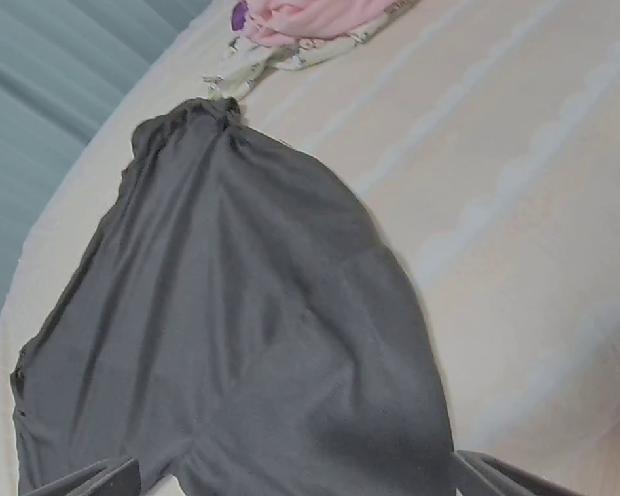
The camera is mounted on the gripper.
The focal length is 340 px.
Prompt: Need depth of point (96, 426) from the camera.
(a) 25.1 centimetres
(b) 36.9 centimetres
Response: a

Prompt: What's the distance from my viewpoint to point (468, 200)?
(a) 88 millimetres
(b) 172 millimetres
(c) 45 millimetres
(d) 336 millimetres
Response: b

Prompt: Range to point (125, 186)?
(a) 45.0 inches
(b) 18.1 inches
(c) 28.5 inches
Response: b

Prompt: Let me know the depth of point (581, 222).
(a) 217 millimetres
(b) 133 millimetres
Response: b

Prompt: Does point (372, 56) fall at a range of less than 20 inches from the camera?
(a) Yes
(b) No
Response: a

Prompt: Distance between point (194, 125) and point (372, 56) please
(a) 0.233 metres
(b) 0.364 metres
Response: a

